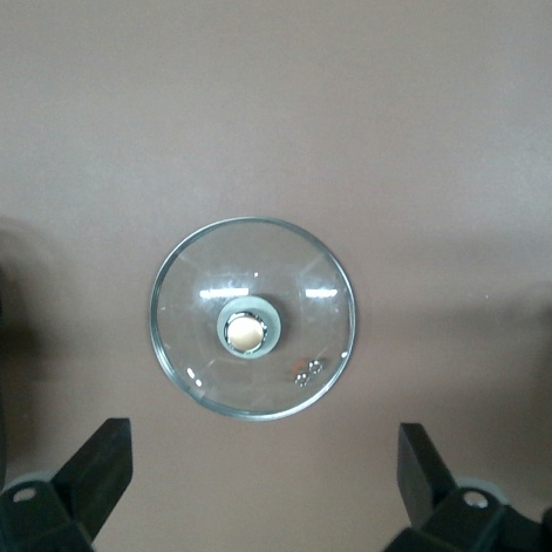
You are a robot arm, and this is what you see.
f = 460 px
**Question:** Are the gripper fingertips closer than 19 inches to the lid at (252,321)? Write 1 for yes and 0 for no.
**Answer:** 1

